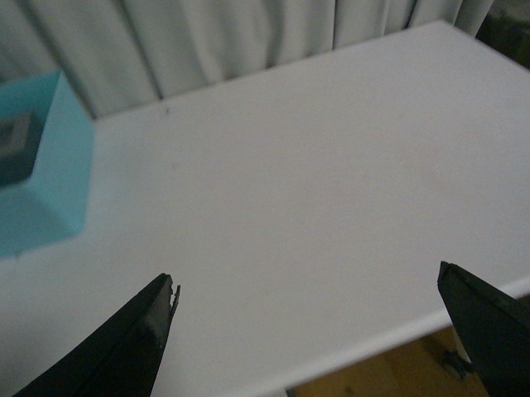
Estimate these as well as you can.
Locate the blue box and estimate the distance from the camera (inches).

(41,179), 13.4 inches

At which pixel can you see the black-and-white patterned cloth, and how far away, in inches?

Not in frame

